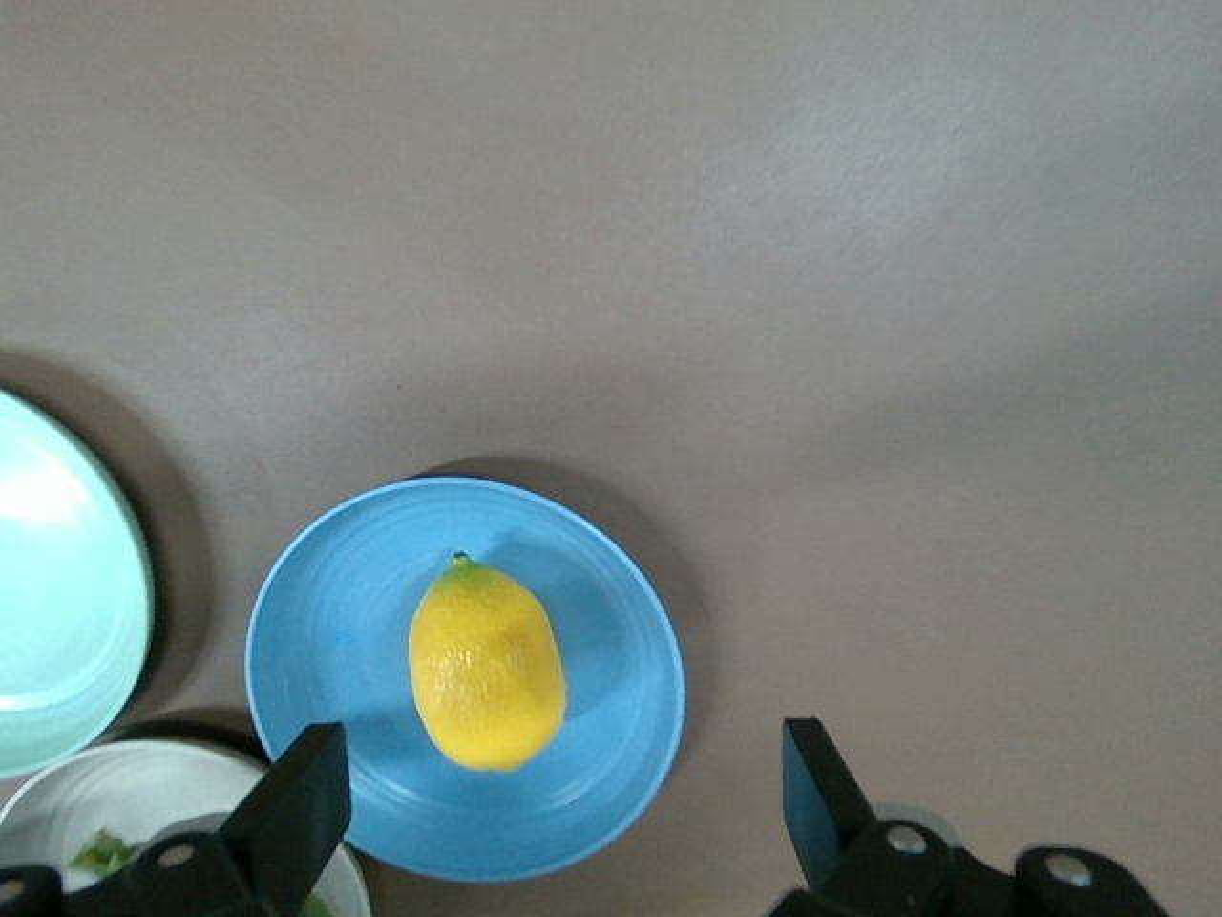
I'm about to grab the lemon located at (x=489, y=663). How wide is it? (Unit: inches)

Something like 2.3 in.

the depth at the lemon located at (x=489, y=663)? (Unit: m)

About 0.280 m from the camera.

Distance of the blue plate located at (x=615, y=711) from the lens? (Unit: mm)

Depth: 339 mm.

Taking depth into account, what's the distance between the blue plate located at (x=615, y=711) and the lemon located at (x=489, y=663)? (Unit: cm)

Estimated: 8.5 cm.

